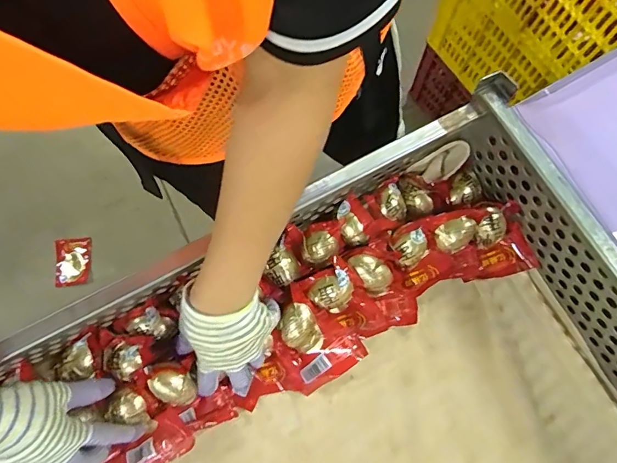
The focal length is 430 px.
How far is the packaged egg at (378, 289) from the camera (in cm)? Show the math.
Opposite edges: (356, 248), (413, 324)
Physical span ~ 11.2 cm
Span in the image = sqrt((413 - 356)**2 + (324 - 248)**2) = 95 px
Distance from the camera = focal length * physical span / span in the image = 430 * 11.2 / 95 = 50.7 cm
